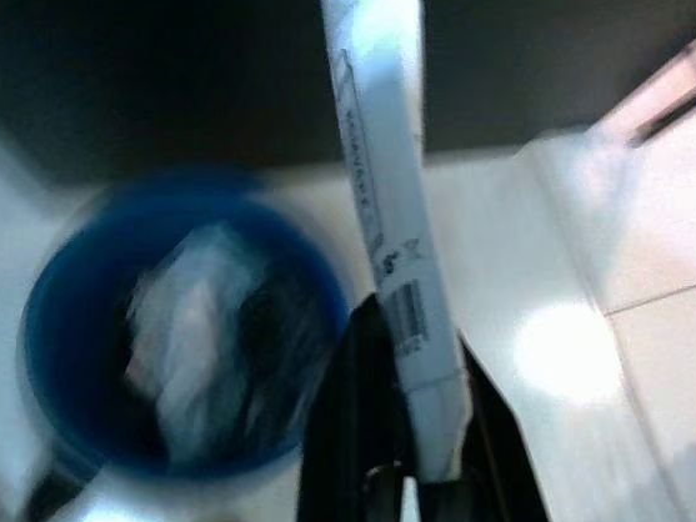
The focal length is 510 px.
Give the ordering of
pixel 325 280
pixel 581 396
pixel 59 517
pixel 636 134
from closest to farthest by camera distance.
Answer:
pixel 325 280 < pixel 59 517 < pixel 581 396 < pixel 636 134

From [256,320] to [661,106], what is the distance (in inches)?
39.25

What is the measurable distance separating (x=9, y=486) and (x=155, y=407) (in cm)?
27.8

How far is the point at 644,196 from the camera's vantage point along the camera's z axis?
3.245 feet

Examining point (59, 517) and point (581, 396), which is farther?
point (581, 396)

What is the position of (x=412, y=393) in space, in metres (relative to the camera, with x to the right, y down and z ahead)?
(0.009, 0.018, 0.068)

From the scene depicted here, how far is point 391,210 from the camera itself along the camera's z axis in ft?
0.24

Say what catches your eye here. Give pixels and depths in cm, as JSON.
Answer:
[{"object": "white tube", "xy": [379, 161], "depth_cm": 7.6}]

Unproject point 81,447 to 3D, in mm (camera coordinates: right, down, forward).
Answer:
(-231, 162, 447)

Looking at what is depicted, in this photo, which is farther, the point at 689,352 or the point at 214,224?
the point at 689,352

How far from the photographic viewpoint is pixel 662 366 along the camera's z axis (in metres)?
0.89

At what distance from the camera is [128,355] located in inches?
23.45

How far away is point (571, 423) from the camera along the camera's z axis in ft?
2.72

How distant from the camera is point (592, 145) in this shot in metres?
1.00

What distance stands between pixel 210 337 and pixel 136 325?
0.09 meters

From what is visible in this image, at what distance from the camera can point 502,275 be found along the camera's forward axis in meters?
0.88

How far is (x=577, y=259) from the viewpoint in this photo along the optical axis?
91.8cm

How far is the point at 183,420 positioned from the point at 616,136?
964 millimetres
